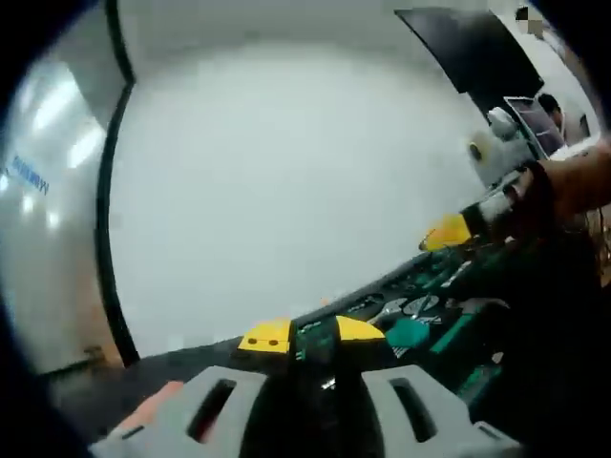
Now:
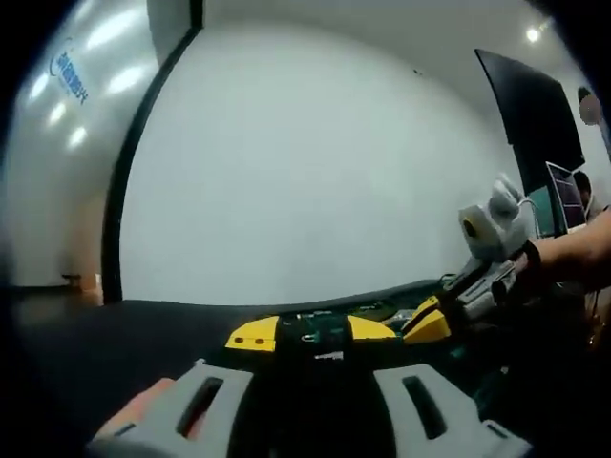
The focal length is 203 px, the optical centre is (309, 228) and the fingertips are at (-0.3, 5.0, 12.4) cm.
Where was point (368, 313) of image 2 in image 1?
[357, 312]
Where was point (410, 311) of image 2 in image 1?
[398, 301]
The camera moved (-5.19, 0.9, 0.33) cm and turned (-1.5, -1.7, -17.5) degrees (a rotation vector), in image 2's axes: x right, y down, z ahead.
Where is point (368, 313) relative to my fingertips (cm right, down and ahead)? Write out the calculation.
Same point in image 1: (357, 312)
Lens distortion: too large to triangulate
Depth ≈ 31.9 cm
Right of the camera ≈ 10.3 cm
Down from the camera ≈ 14.7 cm
Offset = (right, down, depth) − fingertips = (10.3, 14.7, 31.9) − (-0.3, 5.0, 12.4) = (10.6, 9.7, 19.5) cm
Would closing now pinch that exact spot? no
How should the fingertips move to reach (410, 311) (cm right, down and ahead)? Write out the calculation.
Same point in image 1: (398, 301)
Lens distortion: too large to triangulate
Depth ≈ 29.1 cm
Right of the camera ≈ 17.0 cm
Down from the camera ≈ 14.0 cm
Offset = (right, down, depth) − fingertips = (17.0, 14.0, 29.1) − (-0.3, 5.0, 12.4) = (17.3, 9.0, 16.7) cm
Would closing now pinch that exact spot? no
